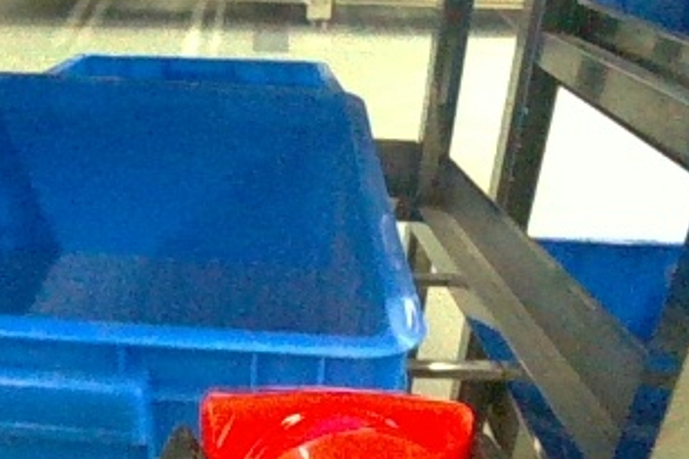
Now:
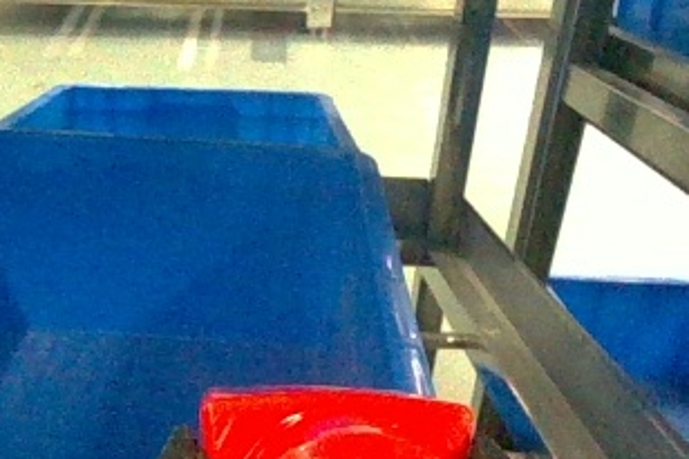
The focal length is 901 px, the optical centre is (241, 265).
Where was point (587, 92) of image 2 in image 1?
[559, 56]
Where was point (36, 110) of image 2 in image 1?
[61, 73]
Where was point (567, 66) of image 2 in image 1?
[540, 32]
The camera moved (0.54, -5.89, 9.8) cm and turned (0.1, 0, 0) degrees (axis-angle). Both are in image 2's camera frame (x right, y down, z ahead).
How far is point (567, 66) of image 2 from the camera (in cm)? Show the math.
Same point in image 1: (540, 32)
Lens distortion: small
Without the rotation = (540, 32) rotated by (-0.1, 0, 0) degrees = (540, 34)
Disparity in y = 34 - 66 = -32 px
Pixels from centre = 34 - 265 = -231 px
Depth = (focal length · move down - pixels from centre · move ahead) / disparity = (901 · (-5.89) - (-231) · 9.8) / (-32) = (-5306.89 - (-2263.8)) / (-32) = -3043.09 / (-32) = 95.1 cm
